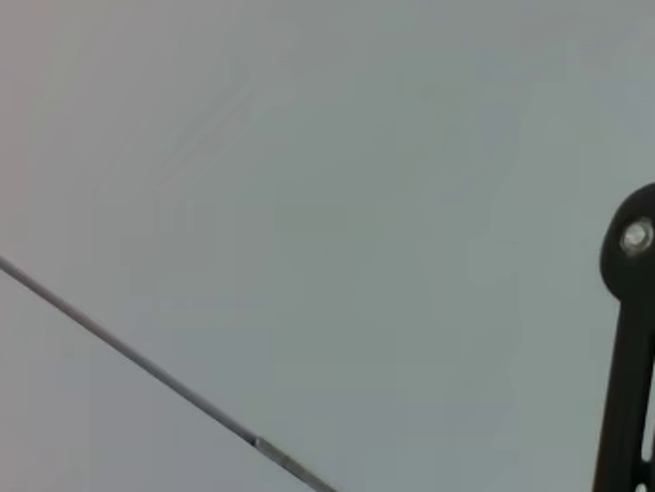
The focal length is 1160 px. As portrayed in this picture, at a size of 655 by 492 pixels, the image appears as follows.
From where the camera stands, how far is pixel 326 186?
17.18 inches

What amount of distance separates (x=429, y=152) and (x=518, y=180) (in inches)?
1.83

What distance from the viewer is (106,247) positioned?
0.384m

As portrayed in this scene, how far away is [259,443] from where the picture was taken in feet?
1.299

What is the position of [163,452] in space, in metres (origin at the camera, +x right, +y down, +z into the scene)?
(-0.053, 0.067, 0.377)

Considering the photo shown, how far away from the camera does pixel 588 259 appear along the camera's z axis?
1.646 feet

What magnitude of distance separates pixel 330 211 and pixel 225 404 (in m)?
0.086

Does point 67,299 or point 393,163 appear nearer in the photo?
point 67,299

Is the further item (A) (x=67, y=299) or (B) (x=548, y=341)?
(B) (x=548, y=341)

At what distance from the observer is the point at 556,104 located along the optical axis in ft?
1.690

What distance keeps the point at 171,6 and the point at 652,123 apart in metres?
0.245

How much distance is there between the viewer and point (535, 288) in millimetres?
480

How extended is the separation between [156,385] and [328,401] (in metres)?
0.065

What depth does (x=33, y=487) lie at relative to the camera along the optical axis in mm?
354

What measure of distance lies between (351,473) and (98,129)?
0.482 ft

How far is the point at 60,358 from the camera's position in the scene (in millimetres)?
368

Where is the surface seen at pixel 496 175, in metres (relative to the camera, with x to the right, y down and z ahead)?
(0.071, -0.030, 0.485)

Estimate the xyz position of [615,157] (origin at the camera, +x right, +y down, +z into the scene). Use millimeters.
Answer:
(131, -40, 527)

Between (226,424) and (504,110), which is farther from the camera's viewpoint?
(504,110)

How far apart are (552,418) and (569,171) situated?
112 millimetres

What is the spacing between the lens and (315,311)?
420mm
